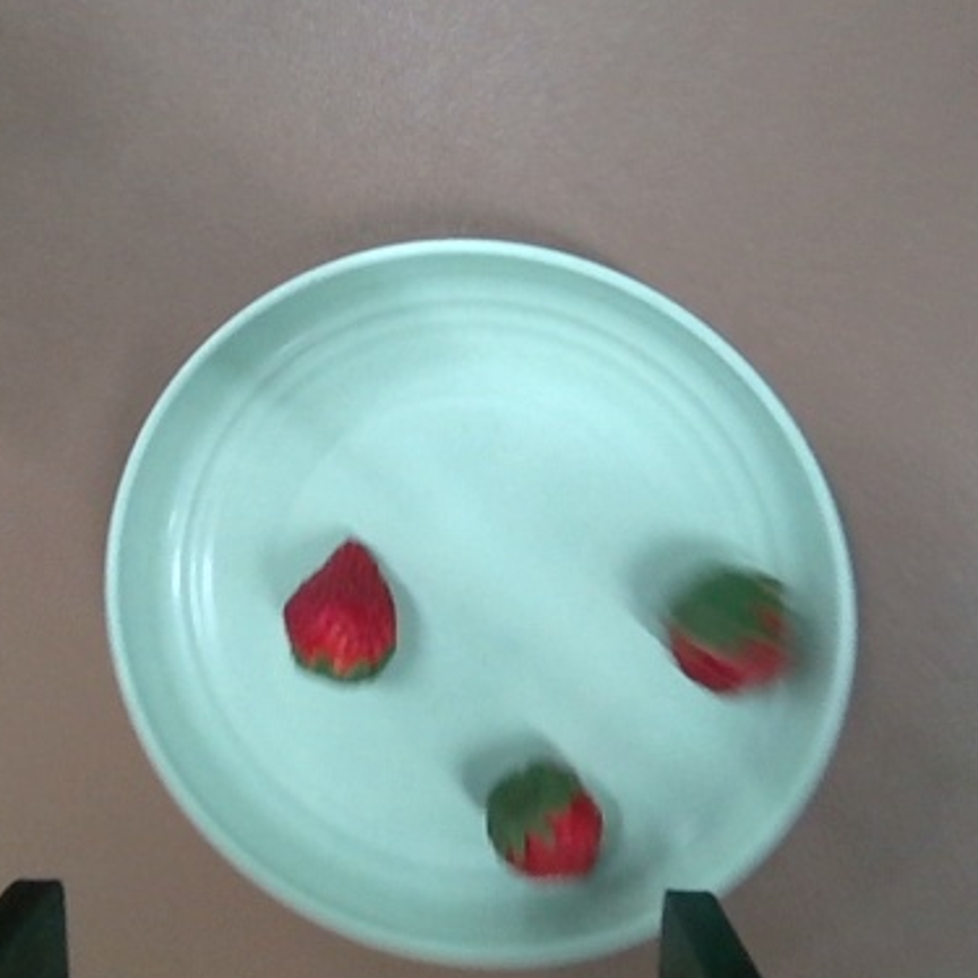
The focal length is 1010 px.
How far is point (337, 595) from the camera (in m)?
0.27
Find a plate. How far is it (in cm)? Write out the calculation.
Pixel: (515, 421)
Edge pixels: (108, 603), (854, 603)
Size in pixels = 854 − 108 = 746 px
Actual size ≈ 19.9 cm
Distance from the camera = focal length × actual size ÷ size in pixels = 1010 × 19.9 ÷ 746 = 26.9 cm
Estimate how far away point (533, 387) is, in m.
0.27
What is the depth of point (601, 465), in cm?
27.0
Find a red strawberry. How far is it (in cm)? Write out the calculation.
Pixel: (342, 611)
Edge pixels: (302, 665), (385, 582)
Size in pixels = √((385 − 302)² + (665 − 582)²) = 117 px
Actual size ≈ 3.2 cm
Distance from the camera = focal length × actual size ÷ size in pixels = 1010 × 3.2 ÷ 117 = 27.6 cm
